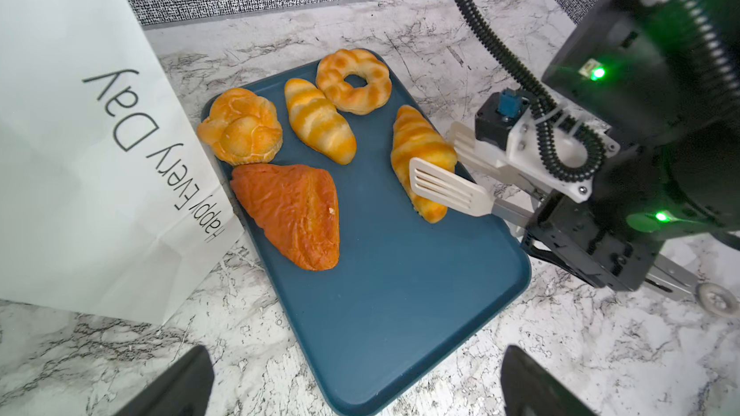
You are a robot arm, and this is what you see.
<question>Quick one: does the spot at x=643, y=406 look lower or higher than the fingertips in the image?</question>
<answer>lower</answer>
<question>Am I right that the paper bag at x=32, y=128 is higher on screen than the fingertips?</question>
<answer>yes</answer>
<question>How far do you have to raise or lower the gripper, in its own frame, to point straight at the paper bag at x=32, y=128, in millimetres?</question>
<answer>59 mm up</answer>
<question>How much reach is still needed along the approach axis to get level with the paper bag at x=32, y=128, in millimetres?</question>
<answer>roughly 48 mm</answer>
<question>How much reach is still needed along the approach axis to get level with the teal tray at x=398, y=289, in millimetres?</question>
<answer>roughly 182 mm</answer>
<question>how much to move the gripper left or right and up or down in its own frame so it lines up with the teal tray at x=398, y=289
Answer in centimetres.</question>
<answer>5.2 cm right / 14.3 cm down</answer>
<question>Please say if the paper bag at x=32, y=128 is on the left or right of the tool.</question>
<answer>left</answer>
